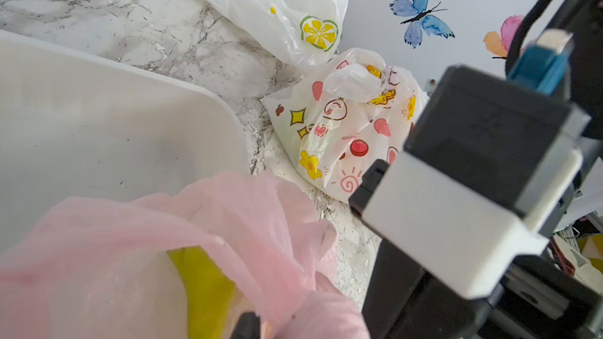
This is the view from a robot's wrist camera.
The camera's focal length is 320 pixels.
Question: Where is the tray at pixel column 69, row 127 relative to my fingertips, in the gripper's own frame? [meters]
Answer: Left 0.205 m / down 0.040 m / forward 0.219 m

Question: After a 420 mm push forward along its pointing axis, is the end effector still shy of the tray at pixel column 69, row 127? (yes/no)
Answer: No

